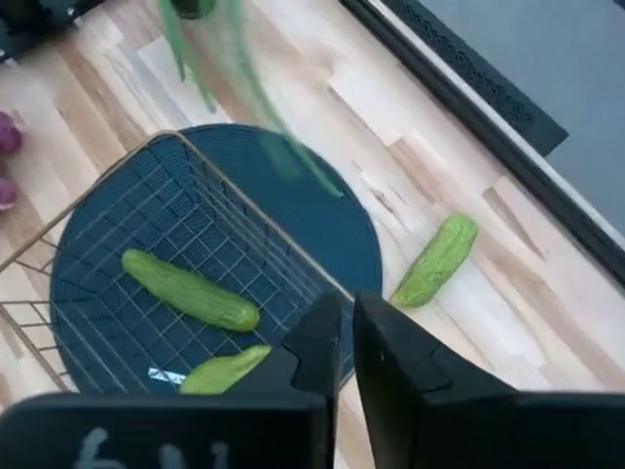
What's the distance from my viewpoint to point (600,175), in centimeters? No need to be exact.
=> ~141 centimeters.
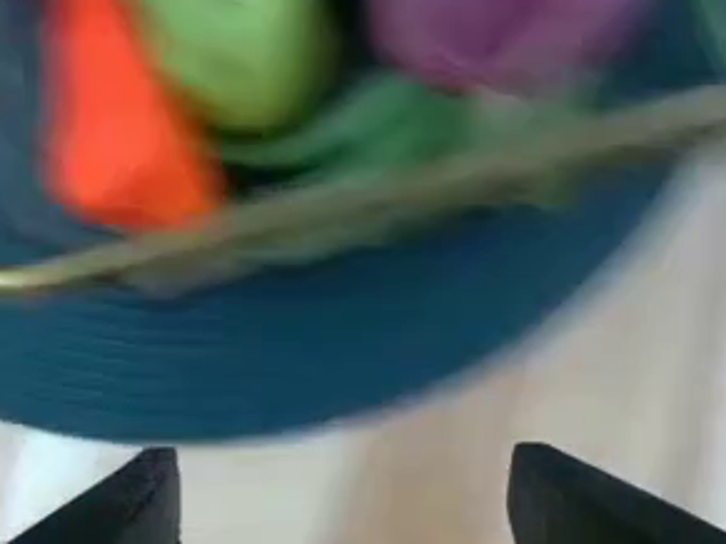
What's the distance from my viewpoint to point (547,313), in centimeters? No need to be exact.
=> ~25 centimeters.
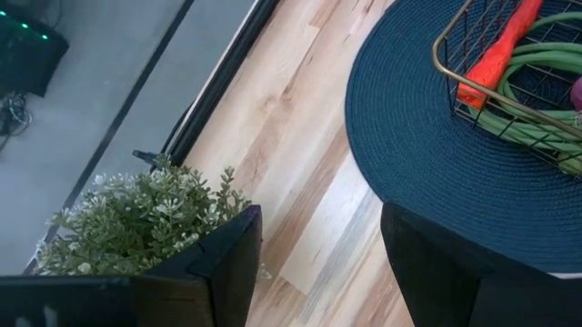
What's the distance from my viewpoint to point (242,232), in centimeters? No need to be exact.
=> ~8 centimeters.
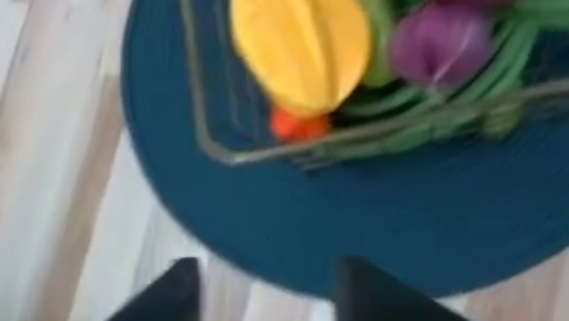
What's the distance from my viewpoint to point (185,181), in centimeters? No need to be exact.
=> ~42 centimeters.
